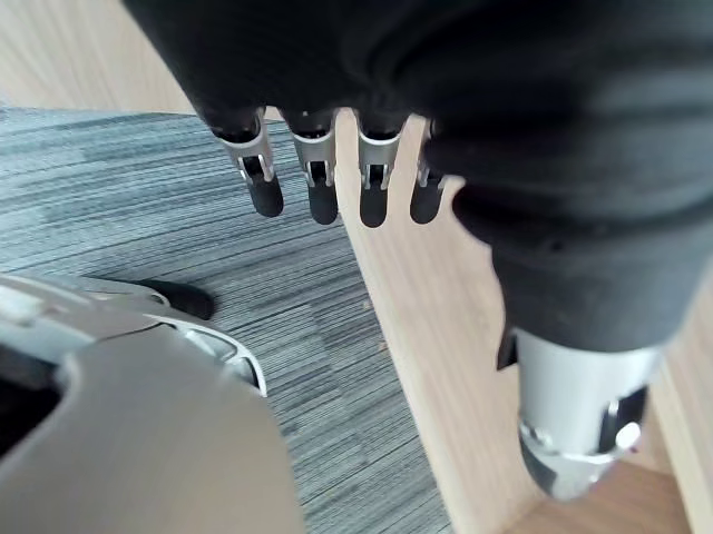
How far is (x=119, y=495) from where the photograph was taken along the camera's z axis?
75 millimetres

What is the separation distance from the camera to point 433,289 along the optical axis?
62.0 cm

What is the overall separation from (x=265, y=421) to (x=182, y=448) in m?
0.038

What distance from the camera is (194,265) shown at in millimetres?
543

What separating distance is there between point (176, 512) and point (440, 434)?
0.591m

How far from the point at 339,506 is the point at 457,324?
37.7 cm

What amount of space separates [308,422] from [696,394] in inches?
19.87

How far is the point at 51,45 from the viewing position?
350 millimetres

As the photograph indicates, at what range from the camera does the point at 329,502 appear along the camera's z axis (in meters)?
0.574

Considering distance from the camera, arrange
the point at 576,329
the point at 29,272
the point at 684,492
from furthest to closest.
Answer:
1. the point at 29,272
2. the point at 684,492
3. the point at 576,329

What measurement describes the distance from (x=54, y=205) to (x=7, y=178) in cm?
6.7

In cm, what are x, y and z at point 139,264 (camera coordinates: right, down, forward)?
(-34.7, -1.7, 51.7)

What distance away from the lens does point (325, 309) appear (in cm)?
61.1

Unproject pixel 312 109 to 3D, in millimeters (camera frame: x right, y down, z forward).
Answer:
(-12, -37, 76)

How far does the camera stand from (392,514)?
0.613m

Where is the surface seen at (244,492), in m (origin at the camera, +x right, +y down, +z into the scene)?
(-0.037, 0.066, 0.102)

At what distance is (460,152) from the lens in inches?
2.22

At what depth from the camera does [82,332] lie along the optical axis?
0.110m

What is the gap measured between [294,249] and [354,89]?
0.551m

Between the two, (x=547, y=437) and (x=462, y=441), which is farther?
(x=462, y=441)

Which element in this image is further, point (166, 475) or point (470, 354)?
point (470, 354)

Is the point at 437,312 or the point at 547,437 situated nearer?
the point at 547,437

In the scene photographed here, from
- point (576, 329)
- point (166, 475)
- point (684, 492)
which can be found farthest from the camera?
point (684, 492)
